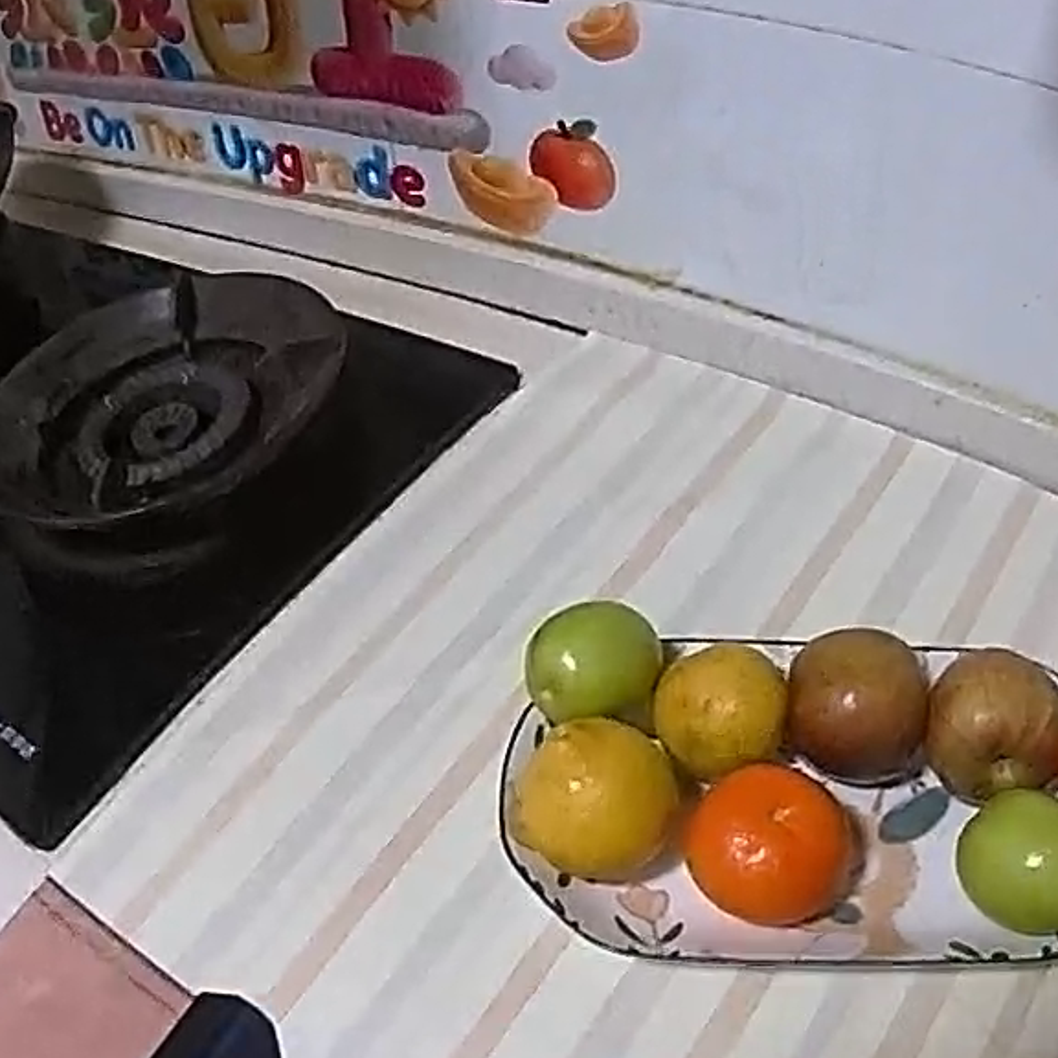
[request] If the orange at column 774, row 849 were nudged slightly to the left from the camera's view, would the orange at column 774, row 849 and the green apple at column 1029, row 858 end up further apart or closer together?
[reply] further apart
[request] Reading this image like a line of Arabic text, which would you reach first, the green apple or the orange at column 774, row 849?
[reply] the green apple
